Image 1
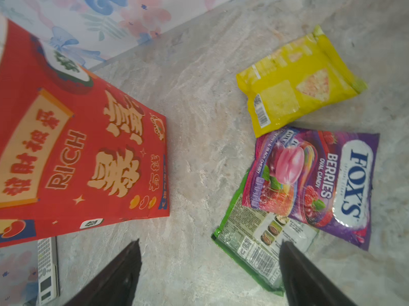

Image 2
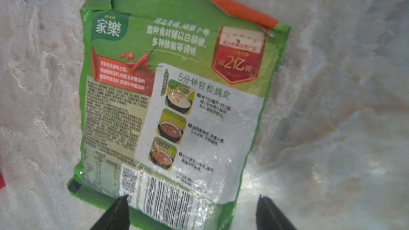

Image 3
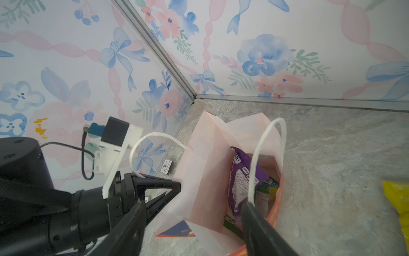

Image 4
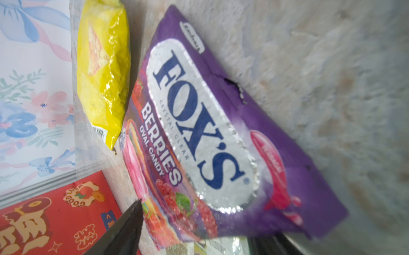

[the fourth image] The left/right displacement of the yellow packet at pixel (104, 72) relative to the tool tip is 76 mm to the left.
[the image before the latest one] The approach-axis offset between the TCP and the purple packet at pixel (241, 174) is 171 mm.
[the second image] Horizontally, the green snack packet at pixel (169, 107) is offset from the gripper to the left.
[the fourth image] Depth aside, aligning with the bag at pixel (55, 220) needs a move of 217 mm to the left and 139 mm down.
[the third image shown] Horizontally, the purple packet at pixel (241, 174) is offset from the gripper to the right.
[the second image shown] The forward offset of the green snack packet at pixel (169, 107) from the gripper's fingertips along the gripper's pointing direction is 40 mm.
